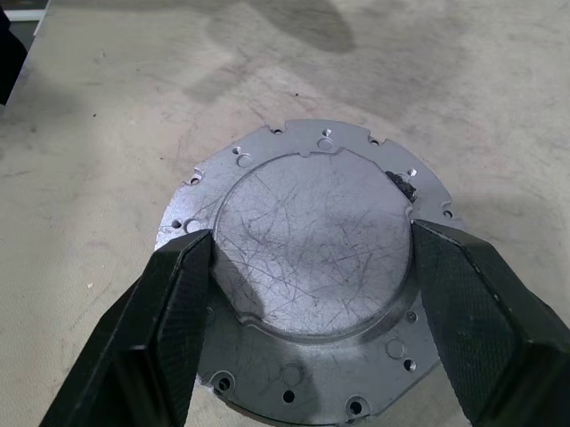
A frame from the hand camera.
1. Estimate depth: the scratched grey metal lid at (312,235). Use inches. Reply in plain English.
Around 3.9 inches.
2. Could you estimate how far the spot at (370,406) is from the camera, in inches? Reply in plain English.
Somewhere near 3.3 inches.
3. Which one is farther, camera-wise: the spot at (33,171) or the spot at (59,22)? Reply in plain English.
The spot at (59,22) is deeper.
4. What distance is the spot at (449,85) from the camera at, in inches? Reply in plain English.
The depth is 7.0 inches.
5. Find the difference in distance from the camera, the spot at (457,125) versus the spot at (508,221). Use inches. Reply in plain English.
About 0.9 inches.
